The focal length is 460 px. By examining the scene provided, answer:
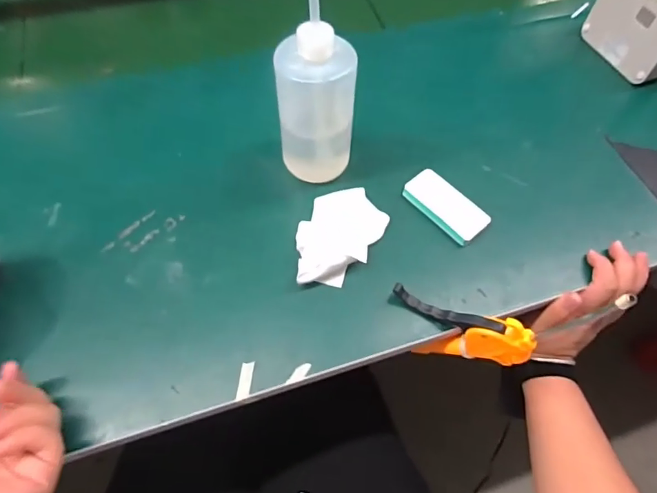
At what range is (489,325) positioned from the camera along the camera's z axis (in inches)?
15.89

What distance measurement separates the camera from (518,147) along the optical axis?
545 millimetres

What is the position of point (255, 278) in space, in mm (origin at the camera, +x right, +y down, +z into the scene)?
(-72, 32, 454)

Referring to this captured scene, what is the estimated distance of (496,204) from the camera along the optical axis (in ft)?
1.677

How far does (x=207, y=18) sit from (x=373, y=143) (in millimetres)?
602

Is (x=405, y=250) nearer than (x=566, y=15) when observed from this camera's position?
Yes

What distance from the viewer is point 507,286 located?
1.490 ft

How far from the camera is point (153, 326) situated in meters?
0.427

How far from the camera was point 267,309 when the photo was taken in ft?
1.427

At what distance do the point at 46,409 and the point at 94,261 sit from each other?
0.485 ft

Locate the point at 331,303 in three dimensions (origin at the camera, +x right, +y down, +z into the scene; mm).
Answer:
(3, 55, 440)

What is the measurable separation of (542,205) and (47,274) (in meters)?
0.522

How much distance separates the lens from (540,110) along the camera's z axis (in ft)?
1.881

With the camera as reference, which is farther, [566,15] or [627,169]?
[566,15]

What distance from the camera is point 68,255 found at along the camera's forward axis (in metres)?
0.456

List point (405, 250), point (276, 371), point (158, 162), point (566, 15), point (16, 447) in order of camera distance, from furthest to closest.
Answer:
point (566, 15)
point (158, 162)
point (405, 250)
point (276, 371)
point (16, 447)

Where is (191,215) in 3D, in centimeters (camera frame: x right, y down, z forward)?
(-14.5, -3.4, 48.9)

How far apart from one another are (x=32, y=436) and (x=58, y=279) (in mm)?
161

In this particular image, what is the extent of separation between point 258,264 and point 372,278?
116 millimetres

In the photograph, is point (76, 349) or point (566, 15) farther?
point (566, 15)

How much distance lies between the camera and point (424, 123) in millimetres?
551

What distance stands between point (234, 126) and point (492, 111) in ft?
1.060

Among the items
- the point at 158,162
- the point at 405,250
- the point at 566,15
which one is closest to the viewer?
the point at 405,250
